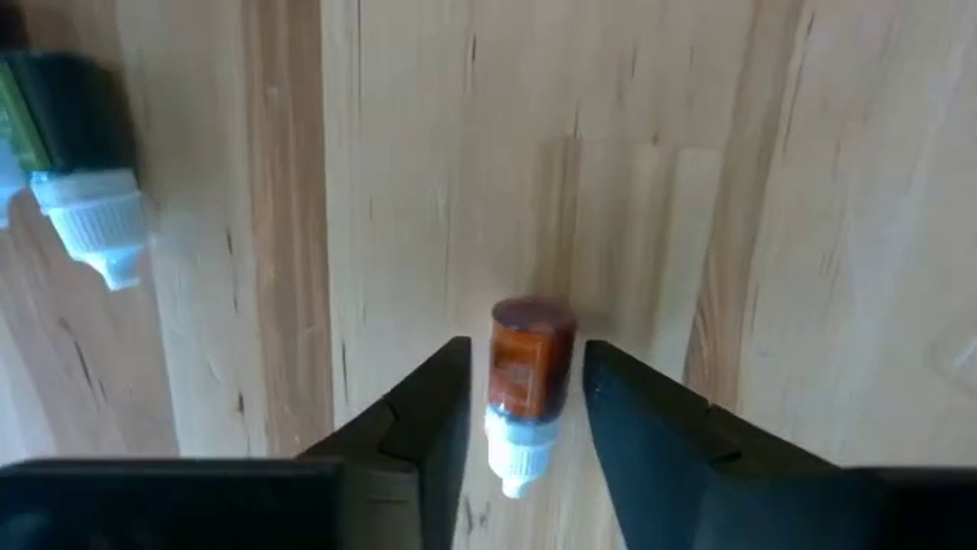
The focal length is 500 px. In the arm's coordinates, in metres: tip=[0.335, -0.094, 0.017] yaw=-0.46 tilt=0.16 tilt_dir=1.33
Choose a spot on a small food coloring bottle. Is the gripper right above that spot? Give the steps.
Small food coloring bottle: pixel (530, 376)
Going straight down, the gripper lands at: (537, 366)
Offset right in the image ≈ -0.002 m
Offset up in the image ≈ -0.001 m
Image right, in the arm's axes = (cos(yaw), sin(yaw)) = (cos(-0.46), sin(-0.46)) = (0.896, -0.444)
Image up, in the arm's axes = (-sin(yaw), cos(yaw)) = (0.444, 0.896)
Move = offset right · image right + offset up · image up = -0.002 · (0.896, -0.444) + (-0.001) · (0.444, 0.896) = (-0.002, 0.000) m
New position = tip + move = (0.335, -0.094) + (-0.002, 0.000) = (0.333, -0.094) m
Length of the move = √((-0.002)² + 0.000²) = 0.002 m
Lined up (within 0.02 m)? 0.002 < 0.02, so yes
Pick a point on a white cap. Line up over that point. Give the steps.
White cap: pixel (101, 219)
Going straight down, the gripper lands at: (537, 366)
Offset right in the image ≈ -0.091 m
Offset up in the image ≈ 0.032 m
Image right, in the arm's axes = (cos(yaw), sin(yaw)) = (cos(-0.46), sin(-0.46)) = (0.896, -0.444)
Image up, in the arm's axes = (-sin(yaw), cos(yaw)) = (0.444, 0.896)
Move = offset right · image right + offset up · image up = -0.091 · (0.896, -0.444) + 0.032 · (0.444, 0.896) = (-0.067, 0.069) m
New position = tip + move = (0.335, -0.094) + (-0.067, 0.069) = (0.268, -0.025) m
Length of the move = √((-0.067)² + 0.069²) = 0.096 m
Lined up to begin with (within 0.02 m)? 0.096 ≥ 0.02, so no
